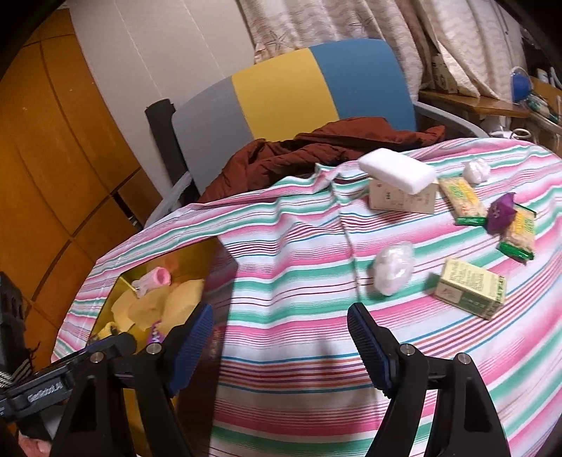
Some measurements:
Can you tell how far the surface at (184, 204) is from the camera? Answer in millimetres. The camera is 968 millimetres from the surface at (184, 204).
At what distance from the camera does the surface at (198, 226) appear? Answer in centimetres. The camera is 44.1 centimetres from the surface at (198, 226).
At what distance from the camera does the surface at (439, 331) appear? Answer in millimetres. Looks like 140 millimetres.
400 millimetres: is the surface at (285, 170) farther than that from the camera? yes
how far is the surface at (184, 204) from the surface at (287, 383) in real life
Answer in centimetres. approx 98.7 centimetres
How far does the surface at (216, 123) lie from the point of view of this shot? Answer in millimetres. 837 millimetres from the camera.
